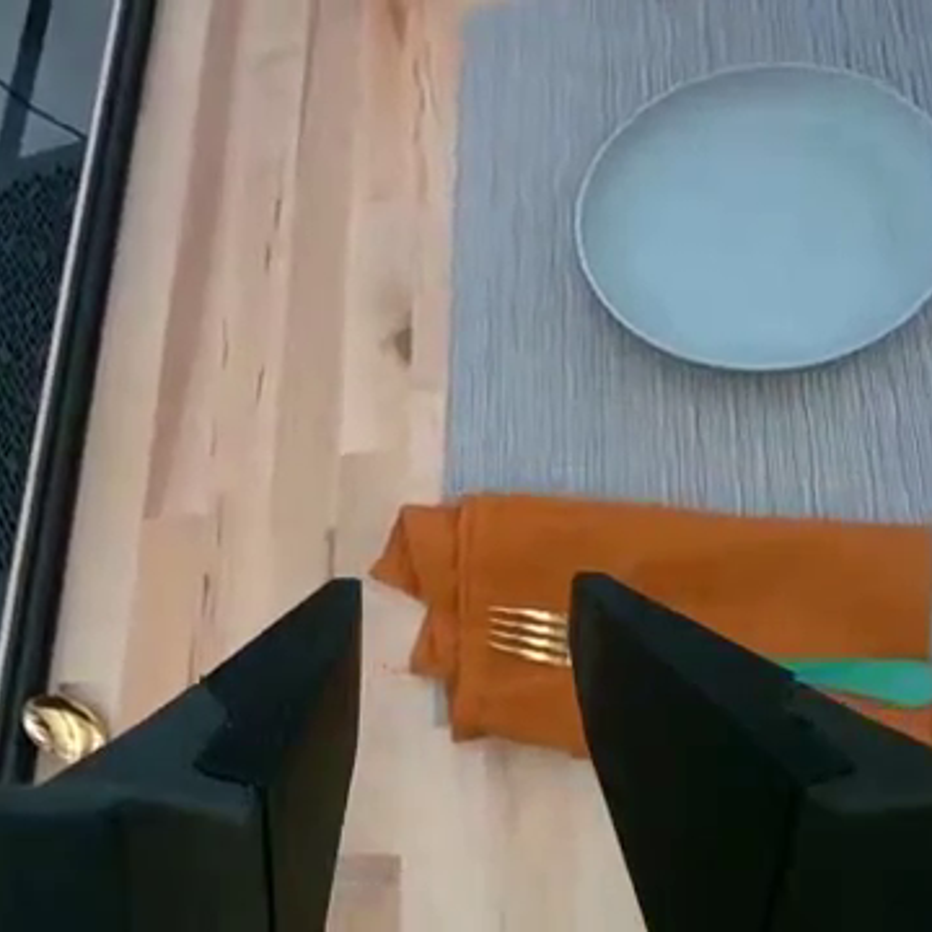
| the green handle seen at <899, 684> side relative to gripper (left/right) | right |
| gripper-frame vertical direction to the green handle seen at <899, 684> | down |
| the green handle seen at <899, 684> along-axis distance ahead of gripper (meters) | 0.225 |
